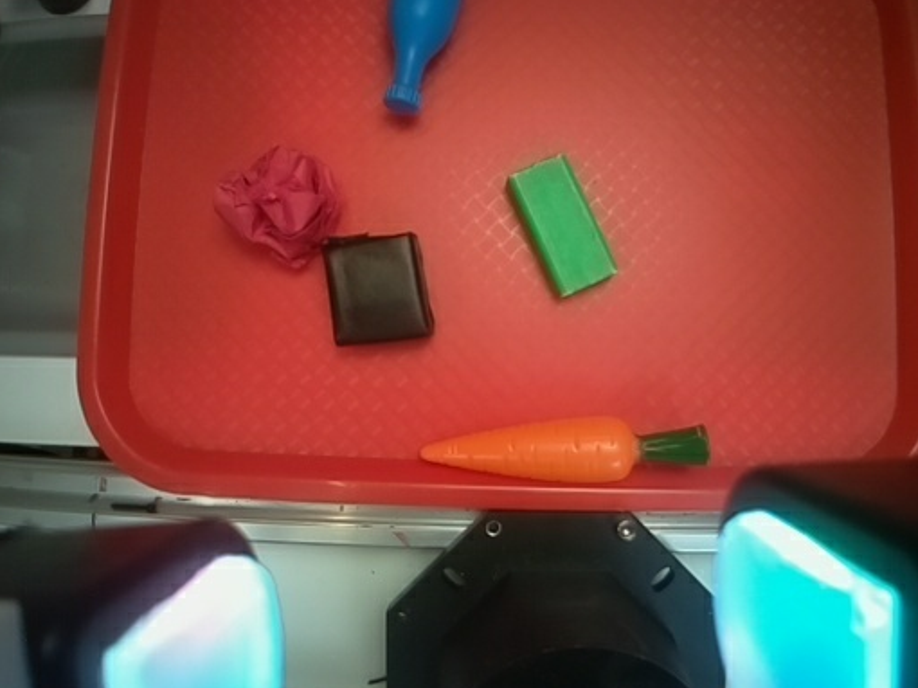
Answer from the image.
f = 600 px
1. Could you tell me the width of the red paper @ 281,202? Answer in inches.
Approximately 1.7 inches
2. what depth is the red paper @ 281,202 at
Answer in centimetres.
Approximately 23.6 centimetres
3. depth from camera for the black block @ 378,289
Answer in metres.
Approximately 0.253 metres
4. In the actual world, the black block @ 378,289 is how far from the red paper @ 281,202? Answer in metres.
Approximately 0.052 metres
